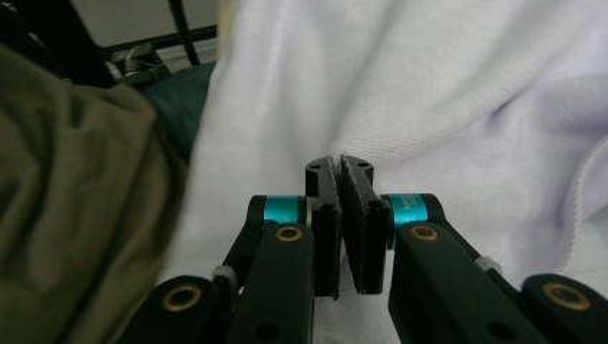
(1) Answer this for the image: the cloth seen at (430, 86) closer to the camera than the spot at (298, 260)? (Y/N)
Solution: N
